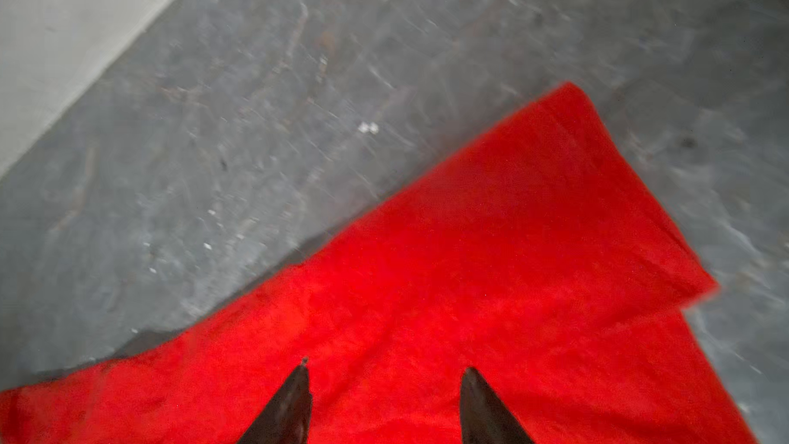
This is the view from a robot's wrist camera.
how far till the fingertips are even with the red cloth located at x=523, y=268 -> About 0.062 m.
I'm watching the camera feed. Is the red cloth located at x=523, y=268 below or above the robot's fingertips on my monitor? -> Above.
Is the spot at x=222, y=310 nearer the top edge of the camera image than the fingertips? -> Yes.
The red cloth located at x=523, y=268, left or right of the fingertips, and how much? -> Right: 0.073 m.
